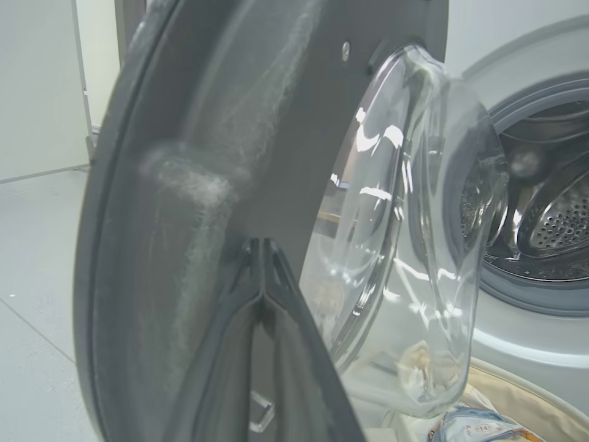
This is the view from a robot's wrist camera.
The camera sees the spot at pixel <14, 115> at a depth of 1.177 metres.
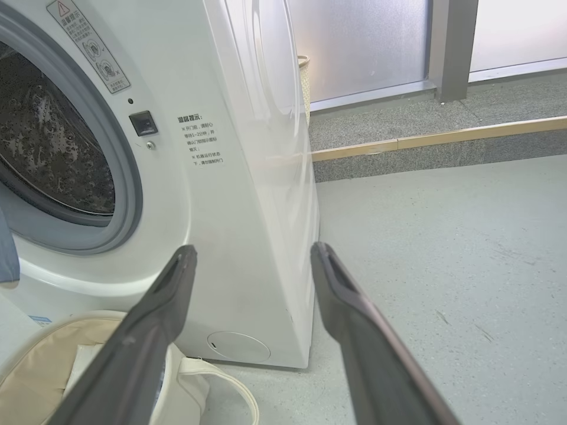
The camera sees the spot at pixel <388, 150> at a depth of 0.914 metres.
